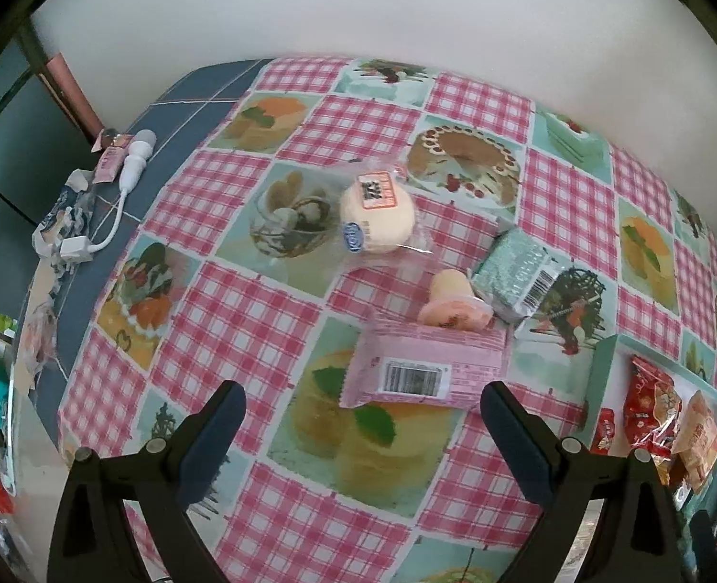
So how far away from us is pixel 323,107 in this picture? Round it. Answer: 12 inches.
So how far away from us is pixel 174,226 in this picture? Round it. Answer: 10 inches.
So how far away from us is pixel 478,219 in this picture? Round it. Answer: 9 inches.
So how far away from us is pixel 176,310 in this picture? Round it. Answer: 9 inches.
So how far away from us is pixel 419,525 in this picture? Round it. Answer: 6 inches.
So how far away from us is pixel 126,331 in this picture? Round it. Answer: 9 inches.
